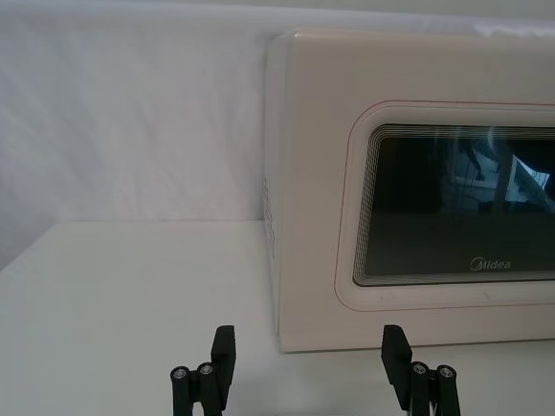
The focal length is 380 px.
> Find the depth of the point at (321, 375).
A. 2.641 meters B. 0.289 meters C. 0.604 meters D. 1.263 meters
B.
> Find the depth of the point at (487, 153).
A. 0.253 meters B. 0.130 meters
A.
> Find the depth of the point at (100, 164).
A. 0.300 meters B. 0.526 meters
B.
